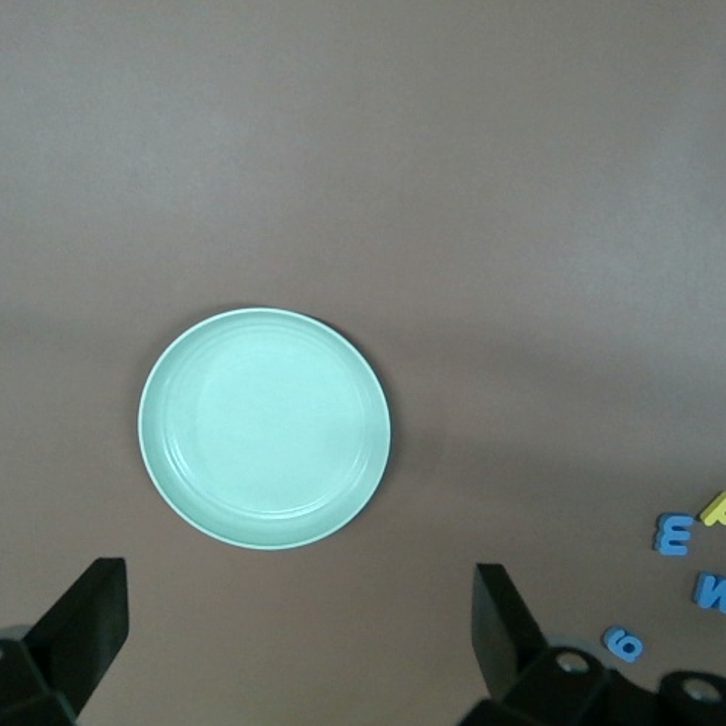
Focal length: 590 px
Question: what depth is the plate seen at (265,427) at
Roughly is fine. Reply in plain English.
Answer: About 48 centimetres from the camera.

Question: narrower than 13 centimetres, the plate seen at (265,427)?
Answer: no

